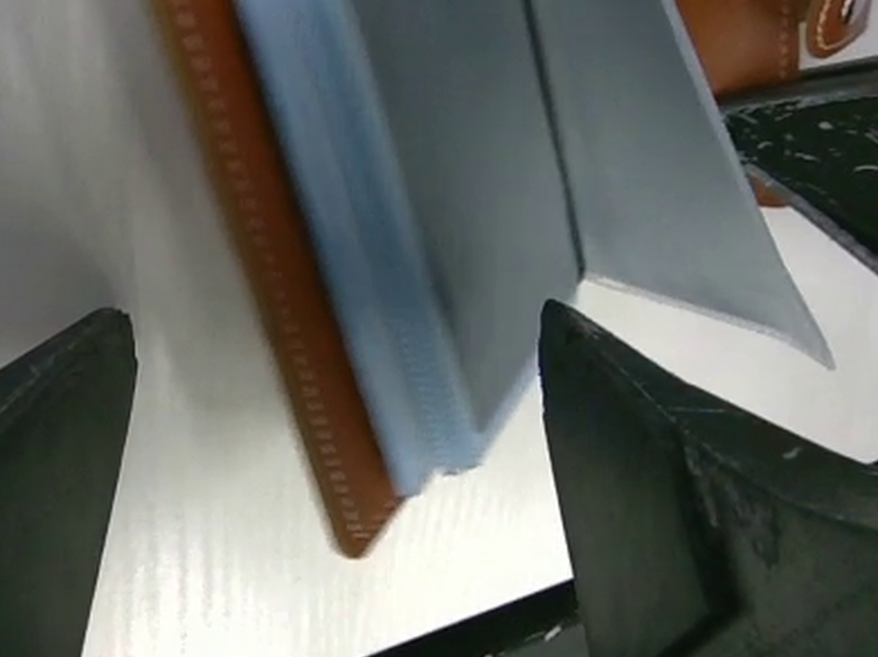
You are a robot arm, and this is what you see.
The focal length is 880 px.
Tell me the distance from the viewpoint to the silver snap.
A: 19.0 centimetres
B: 11.1 centimetres
C: 32.8 centimetres
D: 6.4 centimetres
A
Is the silver snap on the gripper's right or left side?
A: right
B: left
A
